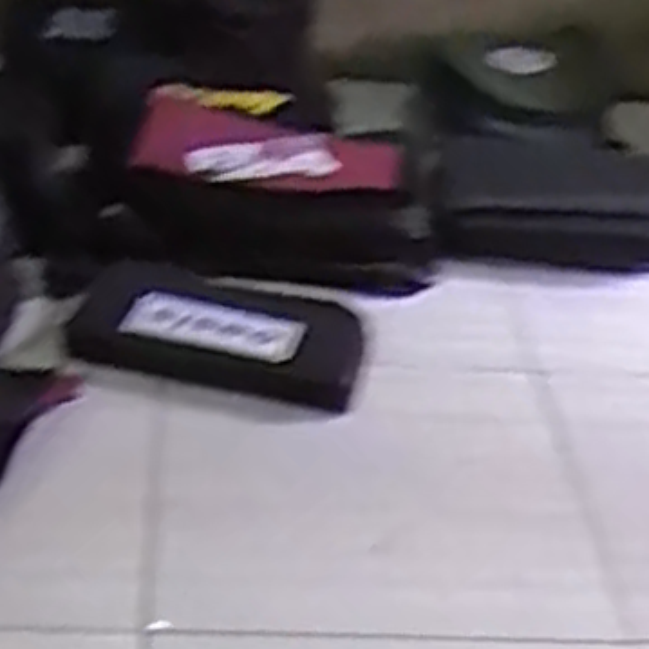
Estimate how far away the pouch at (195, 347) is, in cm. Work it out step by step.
Opposite edges: (80, 304), (362, 363)
Physical span ≈ 29.5 cm
Span in pixels = √((362 - 80)² + (363 - 304)²) = 288 px
Focal length ≈ 1220 px
Distance = focal length · physical span / span in pixels = 1220 · 29.5 / 288 = 125.0 cm
